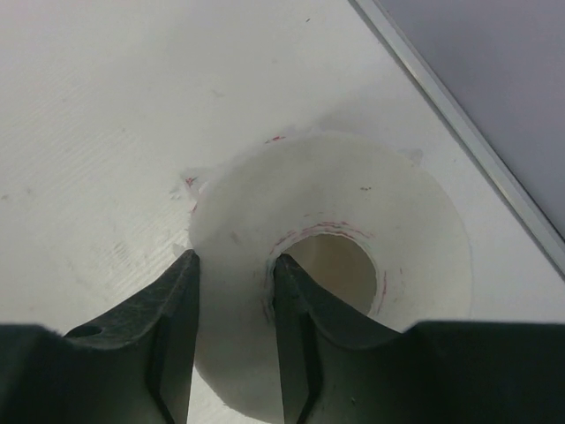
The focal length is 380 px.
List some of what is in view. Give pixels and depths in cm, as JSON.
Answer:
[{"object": "white roll", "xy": [403, 221], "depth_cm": 14.0}]

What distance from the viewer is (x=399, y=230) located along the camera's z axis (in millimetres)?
140

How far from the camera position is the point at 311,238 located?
0.14 metres

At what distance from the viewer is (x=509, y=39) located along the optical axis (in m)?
0.24

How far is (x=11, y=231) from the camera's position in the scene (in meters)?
0.25

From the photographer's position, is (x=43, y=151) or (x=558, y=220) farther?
(x=558, y=220)

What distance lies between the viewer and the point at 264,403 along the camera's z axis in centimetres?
13.4

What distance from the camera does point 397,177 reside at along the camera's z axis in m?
0.14

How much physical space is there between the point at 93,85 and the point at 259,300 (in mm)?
210

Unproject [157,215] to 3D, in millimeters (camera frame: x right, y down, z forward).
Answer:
(-87, 3, 260)

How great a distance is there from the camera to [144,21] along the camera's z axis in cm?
25.7

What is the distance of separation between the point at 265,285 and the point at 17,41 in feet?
0.84

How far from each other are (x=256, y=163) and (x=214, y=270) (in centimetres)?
4.0

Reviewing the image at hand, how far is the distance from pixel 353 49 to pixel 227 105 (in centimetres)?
9.7

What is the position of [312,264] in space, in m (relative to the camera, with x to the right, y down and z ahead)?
(0.010, 0.019, 0.141)

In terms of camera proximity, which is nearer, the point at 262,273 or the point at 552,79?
the point at 262,273

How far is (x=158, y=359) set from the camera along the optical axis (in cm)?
7.2

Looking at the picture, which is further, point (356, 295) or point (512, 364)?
point (356, 295)
